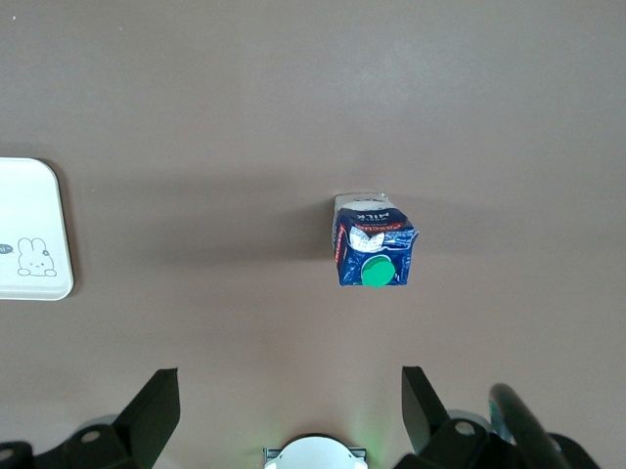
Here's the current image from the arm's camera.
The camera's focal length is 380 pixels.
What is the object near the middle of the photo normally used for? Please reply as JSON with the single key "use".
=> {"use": "holding and pouring a drink or other liquid"}
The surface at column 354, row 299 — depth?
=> 60.1 cm.
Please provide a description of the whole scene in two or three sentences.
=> A small, mostly blue carton with a green cap rests on a plain greyish-beige surface. At the left edge, a white, tray-like object with rounded corners and a line drawing of a rabbit is partly in view. Dark gripper parts and a white rounded object appear along the bottom edge.
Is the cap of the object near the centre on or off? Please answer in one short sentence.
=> The cap is on.
